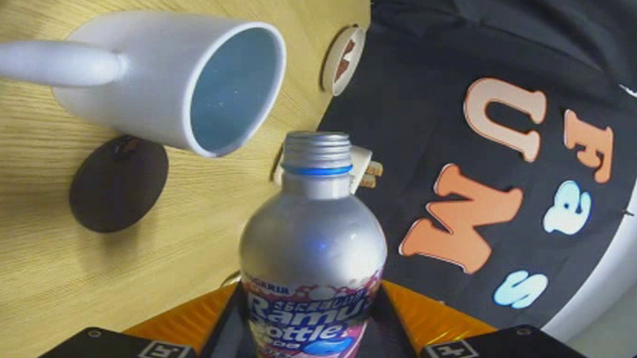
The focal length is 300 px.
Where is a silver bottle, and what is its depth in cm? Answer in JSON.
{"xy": [313, 251], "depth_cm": 10.5}
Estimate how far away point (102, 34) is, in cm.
9.3
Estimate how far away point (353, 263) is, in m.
0.107
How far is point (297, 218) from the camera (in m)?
0.111
